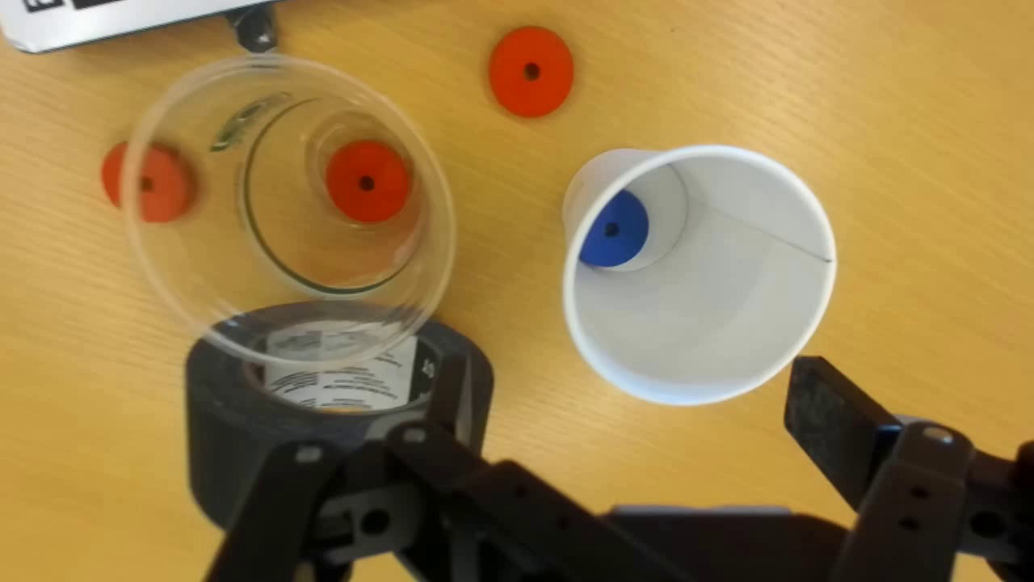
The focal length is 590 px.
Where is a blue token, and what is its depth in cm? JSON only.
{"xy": [622, 216], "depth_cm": 28.3}
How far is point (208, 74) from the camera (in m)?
0.26
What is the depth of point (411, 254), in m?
0.29
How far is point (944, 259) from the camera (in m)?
0.31
